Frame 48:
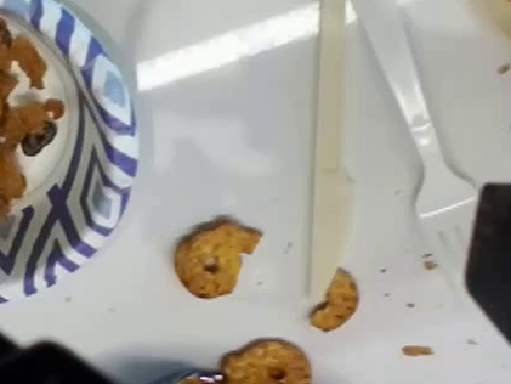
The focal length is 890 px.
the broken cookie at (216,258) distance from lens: 40.6 centimetres
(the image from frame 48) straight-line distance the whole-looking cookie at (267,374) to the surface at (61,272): 12.7 centimetres
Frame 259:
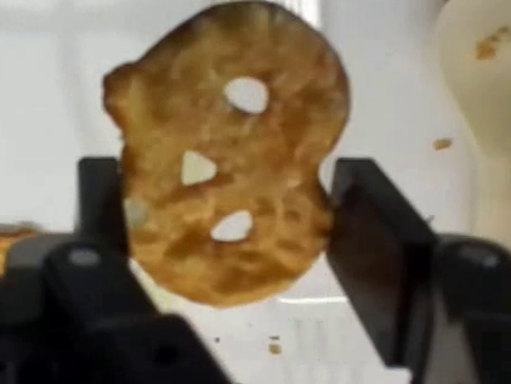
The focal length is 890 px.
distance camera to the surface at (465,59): 25.0 centimetres
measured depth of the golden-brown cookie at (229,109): 15.9 centimetres
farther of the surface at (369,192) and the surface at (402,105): the surface at (402,105)
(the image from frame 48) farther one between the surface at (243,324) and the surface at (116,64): the surface at (243,324)
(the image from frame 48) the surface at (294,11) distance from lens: 35.8 centimetres
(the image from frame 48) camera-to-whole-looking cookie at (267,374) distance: 44.2 centimetres
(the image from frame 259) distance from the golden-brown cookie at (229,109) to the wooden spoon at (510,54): 11.5 centimetres
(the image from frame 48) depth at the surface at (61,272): 36.2 centimetres
